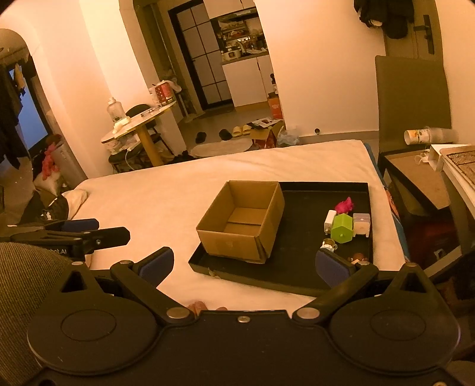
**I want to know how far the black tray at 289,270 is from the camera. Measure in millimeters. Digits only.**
476

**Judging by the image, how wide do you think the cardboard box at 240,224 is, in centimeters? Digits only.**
18.5

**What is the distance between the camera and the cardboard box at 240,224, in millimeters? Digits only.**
622

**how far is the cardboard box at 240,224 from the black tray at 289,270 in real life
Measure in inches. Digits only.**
8.1

